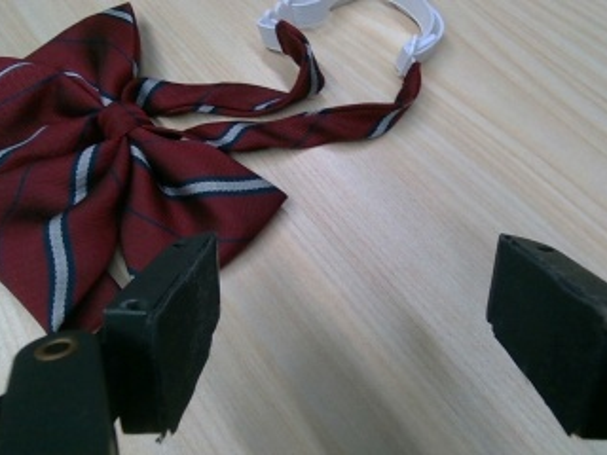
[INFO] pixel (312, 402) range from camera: 0.124 meters.
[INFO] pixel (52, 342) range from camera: 0.063 meters.
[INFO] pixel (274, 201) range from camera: 0.143 meters.
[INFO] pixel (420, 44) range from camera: 0.168 meters.
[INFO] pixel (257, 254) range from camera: 0.144 meters.
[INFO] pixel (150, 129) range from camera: 0.147 meters.
